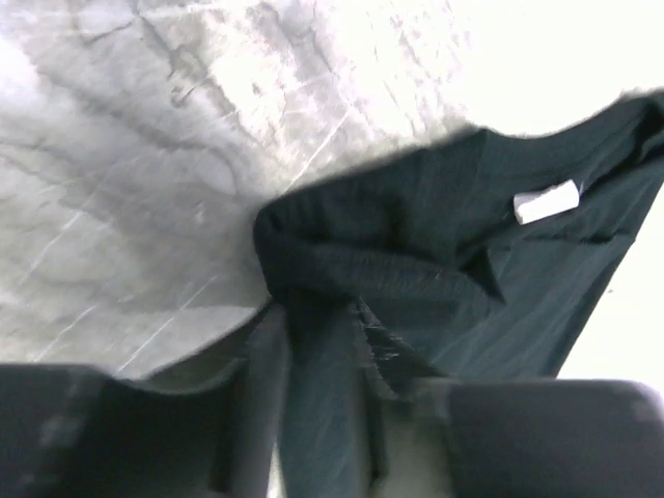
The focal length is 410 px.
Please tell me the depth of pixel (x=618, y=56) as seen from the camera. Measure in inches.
7.3 inches.
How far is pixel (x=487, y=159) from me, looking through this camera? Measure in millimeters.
The camera is 165 millimeters from pixel (x=487, y=159).
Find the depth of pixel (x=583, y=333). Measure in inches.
About 15.9 inches from the camera.
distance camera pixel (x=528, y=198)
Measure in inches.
About 7.4 inches from the camera.
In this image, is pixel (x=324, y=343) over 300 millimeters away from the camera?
nope
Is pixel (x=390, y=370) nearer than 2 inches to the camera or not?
nope
